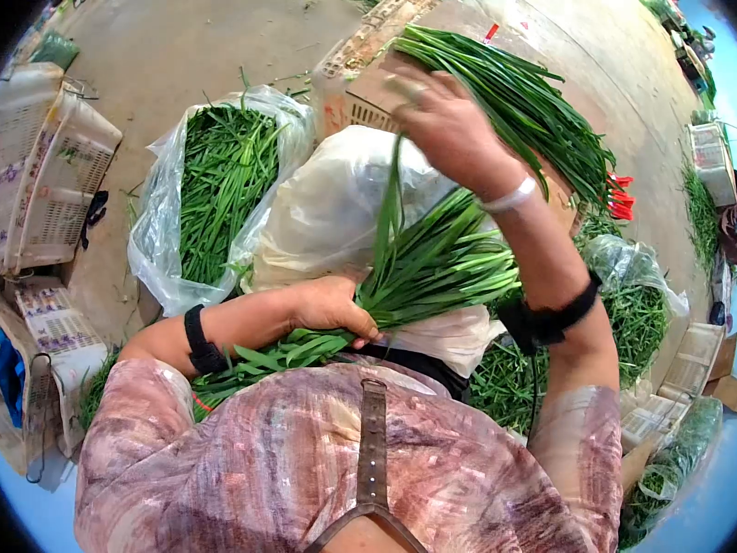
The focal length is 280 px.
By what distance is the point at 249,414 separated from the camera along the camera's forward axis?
177mm

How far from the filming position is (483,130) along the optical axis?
0.717 ft

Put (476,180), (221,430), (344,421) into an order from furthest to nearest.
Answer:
(476,180) > (344,421) > (221,430)

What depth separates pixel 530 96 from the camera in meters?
0.350

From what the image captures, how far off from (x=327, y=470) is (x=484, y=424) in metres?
0.141

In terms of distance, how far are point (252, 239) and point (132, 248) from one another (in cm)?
26.8

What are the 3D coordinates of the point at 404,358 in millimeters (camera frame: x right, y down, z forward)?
(48, 111, 371)

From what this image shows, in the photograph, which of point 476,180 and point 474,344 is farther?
point 474,344

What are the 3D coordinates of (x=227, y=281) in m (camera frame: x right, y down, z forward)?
(-0.251, 0.009, 0.461)

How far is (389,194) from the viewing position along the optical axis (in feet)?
0.905

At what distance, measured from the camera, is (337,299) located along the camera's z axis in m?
0.275

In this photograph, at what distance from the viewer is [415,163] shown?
31.8 centimetres

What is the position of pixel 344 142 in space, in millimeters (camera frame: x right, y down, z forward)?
(-32, -170, 330)

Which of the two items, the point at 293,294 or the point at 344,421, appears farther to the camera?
the point at 293,294

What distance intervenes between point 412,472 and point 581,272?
22.0 centimetres

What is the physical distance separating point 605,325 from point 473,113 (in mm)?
230

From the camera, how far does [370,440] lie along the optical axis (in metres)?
0.180

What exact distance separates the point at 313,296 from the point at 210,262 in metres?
0.438

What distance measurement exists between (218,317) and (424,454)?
0.231 m

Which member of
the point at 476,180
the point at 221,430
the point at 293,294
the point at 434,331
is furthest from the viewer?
the point at 434,331

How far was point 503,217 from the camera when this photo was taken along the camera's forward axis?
0.739 feet

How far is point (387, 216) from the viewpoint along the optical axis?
10.99 inches

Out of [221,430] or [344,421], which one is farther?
[344,421]
